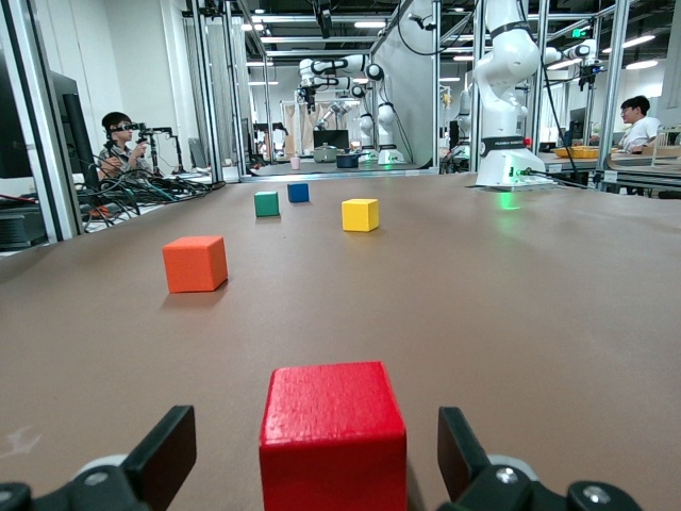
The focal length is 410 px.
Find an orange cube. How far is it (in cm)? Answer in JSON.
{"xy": [195, 263], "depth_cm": 42.0}
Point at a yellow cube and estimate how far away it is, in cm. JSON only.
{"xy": [360, 214], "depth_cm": 69.4}
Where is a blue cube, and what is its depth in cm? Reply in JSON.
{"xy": [298, 193], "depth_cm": 116.0}
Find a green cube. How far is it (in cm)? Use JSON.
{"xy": [266, 203], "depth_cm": 92.8}
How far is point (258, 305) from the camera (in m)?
0.385
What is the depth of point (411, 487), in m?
0.173
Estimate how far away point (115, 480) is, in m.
0.103
